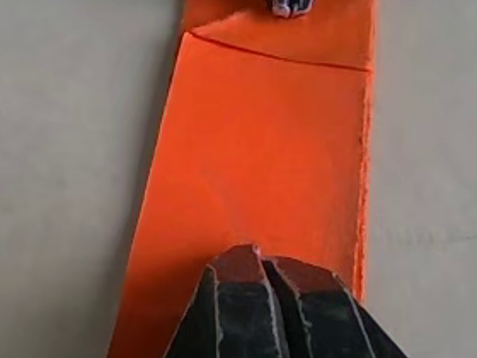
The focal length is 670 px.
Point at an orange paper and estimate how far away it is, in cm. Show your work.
Position in the image: (259, 162)
Endpoints: (148, 178), (365, 225)
Span in the image = sqrt((365 - 148)^2 + (225 - 178)^2) = 222 px
True span ≈ 3.7 cm
Depth = focal length * true span / span in the image = 670 * 3.7 / 222 = 11.2 cm
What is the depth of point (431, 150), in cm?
11.9
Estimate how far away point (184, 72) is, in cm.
12.4
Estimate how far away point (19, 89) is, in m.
0.123
